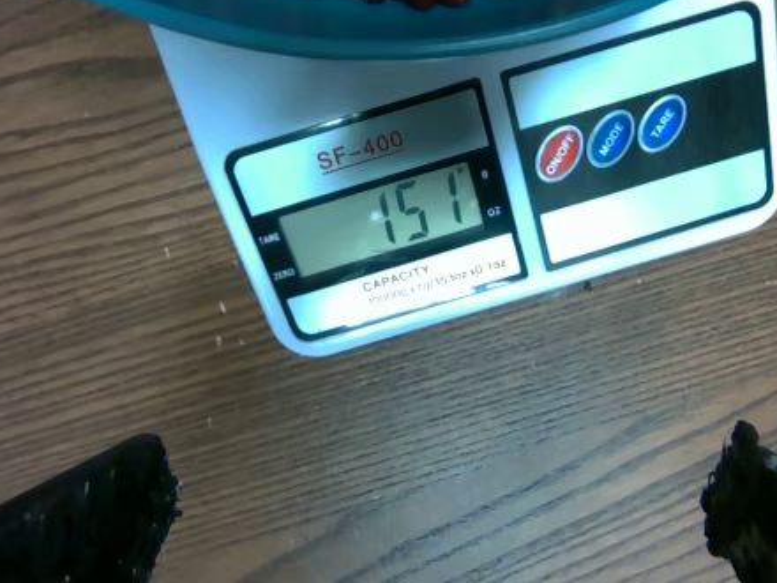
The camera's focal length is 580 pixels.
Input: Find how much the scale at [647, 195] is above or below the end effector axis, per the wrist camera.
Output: Jog 2.0 cm up.
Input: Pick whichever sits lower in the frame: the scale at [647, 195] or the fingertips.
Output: The fingertips are lower in the frame.
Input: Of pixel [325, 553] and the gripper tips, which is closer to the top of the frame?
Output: The gripper tips are nearer the top of the frame than pixel [325, 553].
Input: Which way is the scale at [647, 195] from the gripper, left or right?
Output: Right for the scale at [647, 195].
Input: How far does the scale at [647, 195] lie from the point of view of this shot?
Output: About 16.0 cm.
